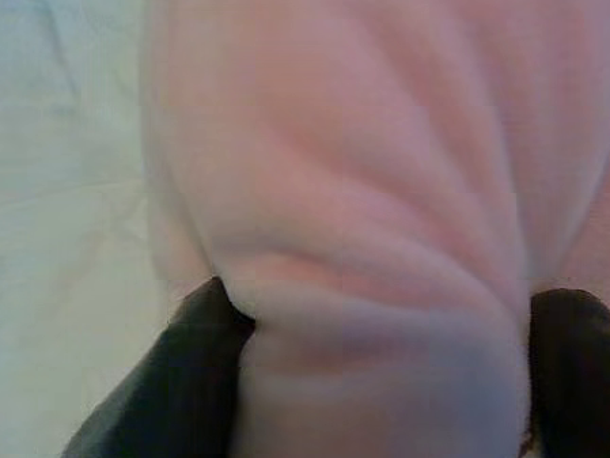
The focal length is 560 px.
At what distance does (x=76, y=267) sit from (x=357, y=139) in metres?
0.13

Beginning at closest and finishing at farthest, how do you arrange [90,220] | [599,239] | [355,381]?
[355,381]
[599,239]
[90,220]

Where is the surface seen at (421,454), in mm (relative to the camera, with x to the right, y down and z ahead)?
(14, 28, 65)

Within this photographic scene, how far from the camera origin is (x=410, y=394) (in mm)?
65

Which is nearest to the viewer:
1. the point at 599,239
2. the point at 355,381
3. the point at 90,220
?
the point at 355,381

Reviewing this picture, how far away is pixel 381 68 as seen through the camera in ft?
0.24

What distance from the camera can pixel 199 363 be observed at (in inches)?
2.62

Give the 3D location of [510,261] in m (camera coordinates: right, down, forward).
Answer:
(0.029, 0.005, 0.076)

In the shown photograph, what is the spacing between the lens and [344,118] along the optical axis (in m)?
0.07

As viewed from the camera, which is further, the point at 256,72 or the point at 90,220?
the point at 90,220

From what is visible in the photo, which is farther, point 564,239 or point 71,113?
point 71,113

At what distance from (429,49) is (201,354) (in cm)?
5.0

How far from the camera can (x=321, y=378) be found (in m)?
0.07

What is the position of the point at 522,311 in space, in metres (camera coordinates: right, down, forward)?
(0.031, 0.012, 0.075)

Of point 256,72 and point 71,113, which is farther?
point 71,113

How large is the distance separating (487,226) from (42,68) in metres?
0.19

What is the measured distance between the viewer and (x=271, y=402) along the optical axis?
70 mm

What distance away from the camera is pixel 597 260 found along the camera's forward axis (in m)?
0.09

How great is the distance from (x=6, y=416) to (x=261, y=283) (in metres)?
0.12

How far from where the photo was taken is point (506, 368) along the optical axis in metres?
0.07

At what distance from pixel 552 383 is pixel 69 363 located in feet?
0.45

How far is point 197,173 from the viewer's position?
0.08 metres
